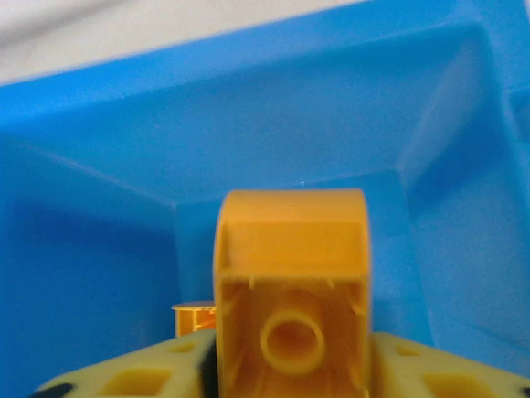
How much must you move, and which ways, to put your fingers on the orange brick near (292, 275), in cm? Use signs: + is left and up and forward. (0, 3, -1)
